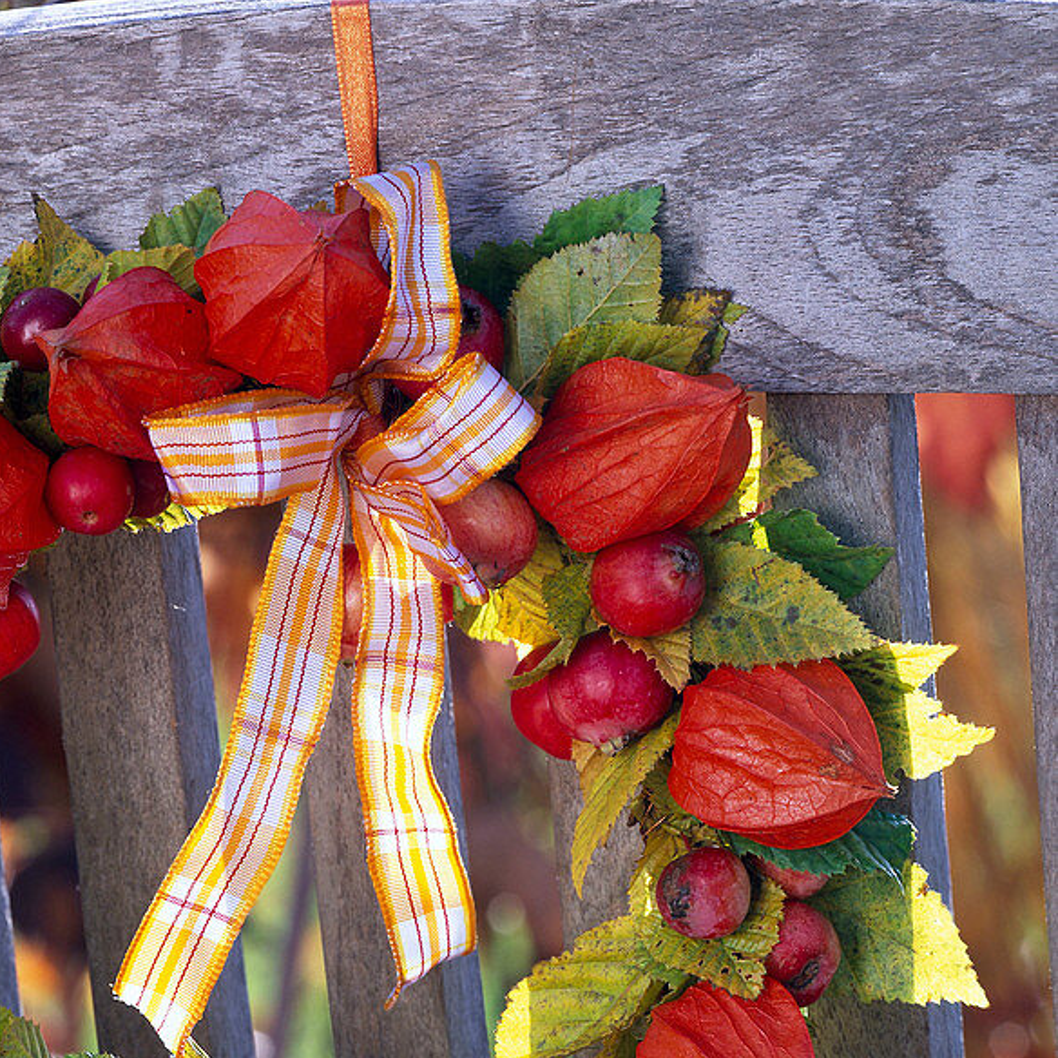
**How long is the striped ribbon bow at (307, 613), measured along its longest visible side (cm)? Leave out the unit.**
19.4

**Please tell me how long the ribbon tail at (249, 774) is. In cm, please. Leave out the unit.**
12.8

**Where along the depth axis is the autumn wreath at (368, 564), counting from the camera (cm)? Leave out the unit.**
59.3

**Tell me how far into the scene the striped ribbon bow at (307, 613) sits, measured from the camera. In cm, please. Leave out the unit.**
59.4

